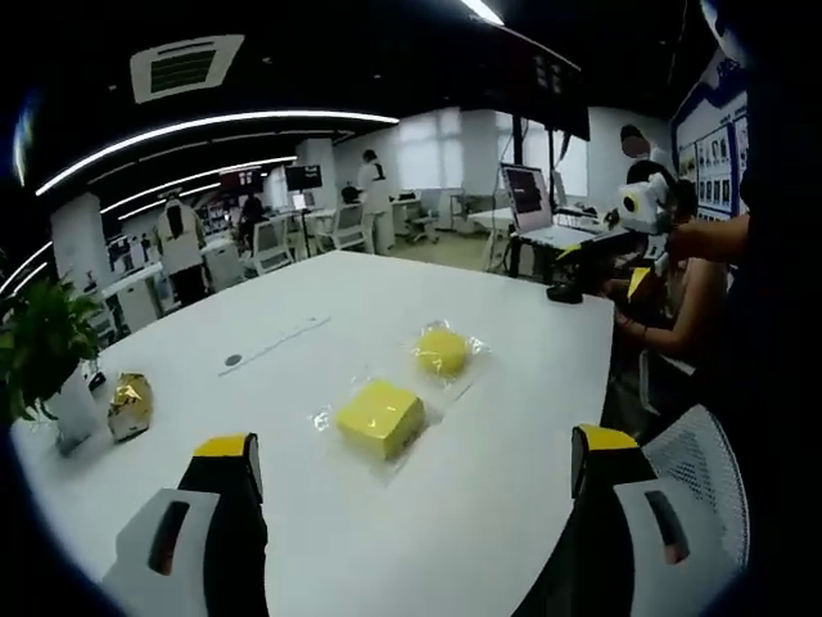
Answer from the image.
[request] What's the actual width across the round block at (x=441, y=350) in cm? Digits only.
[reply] 8.4
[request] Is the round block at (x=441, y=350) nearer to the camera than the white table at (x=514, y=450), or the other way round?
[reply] white table
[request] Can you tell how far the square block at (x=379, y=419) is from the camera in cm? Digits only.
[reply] 28.4
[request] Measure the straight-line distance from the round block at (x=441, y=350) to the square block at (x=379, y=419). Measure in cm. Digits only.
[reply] 15.5
